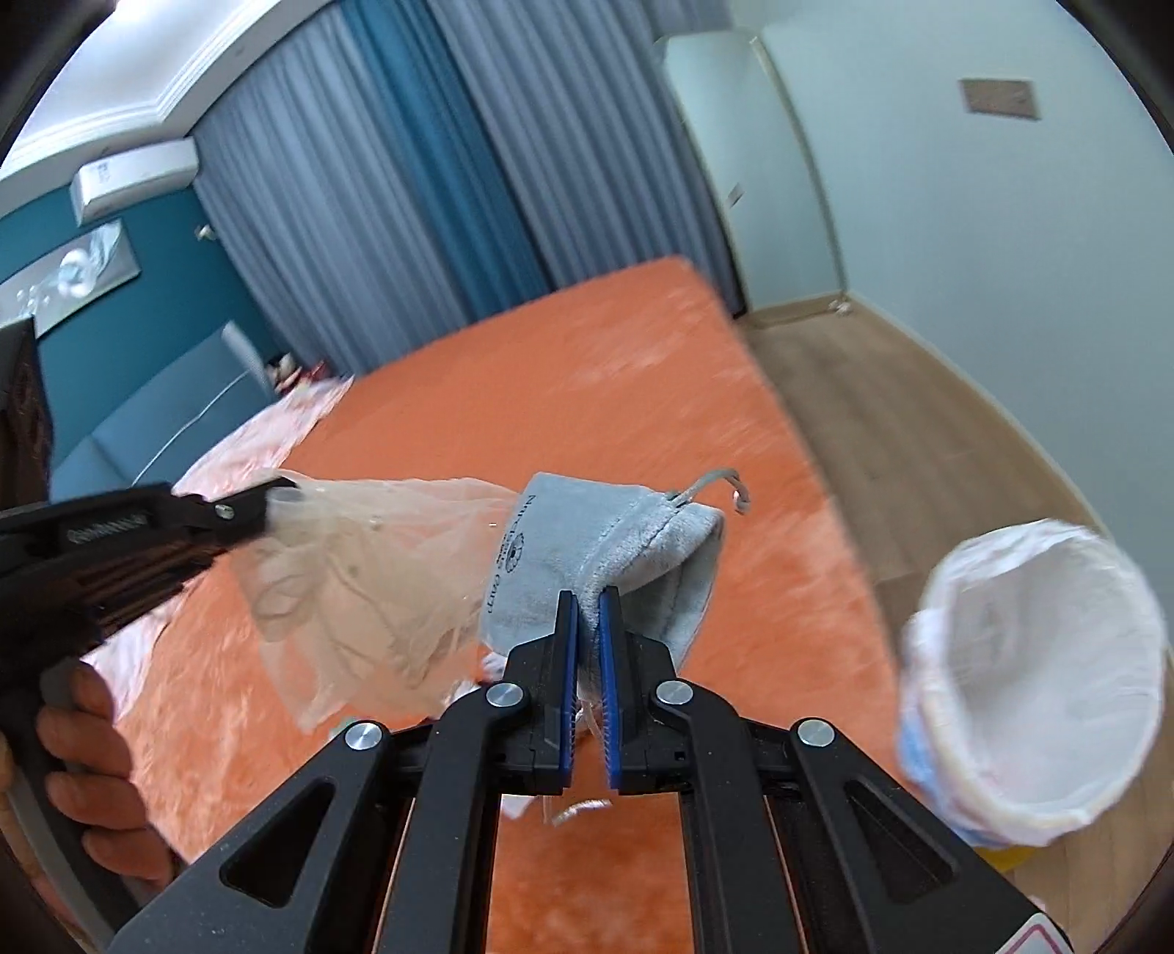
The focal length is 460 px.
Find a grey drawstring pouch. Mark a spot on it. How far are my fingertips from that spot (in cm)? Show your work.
Where the fingertips would meet: at (593, 618), depth ≈ 12.9 cm
Grey drawstring pouch: at (588, 536), depth ≈ 14.6 cm
Ahead = object depth - fingertip depth = 14.6 - 12.9 = 1.7 cm
Right of the fingertips ≈ -0.2 cm
Down from the fingertips ≈ -2.2 cm
Total distance = sqrt(ahead^2 + right^2 + down^2) = sqrt(1.7^2 + (-0.2)^2 + (-2.2)^2) = 2.8 cm
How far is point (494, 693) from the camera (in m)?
0.08
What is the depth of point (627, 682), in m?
0.09
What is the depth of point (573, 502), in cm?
15.1
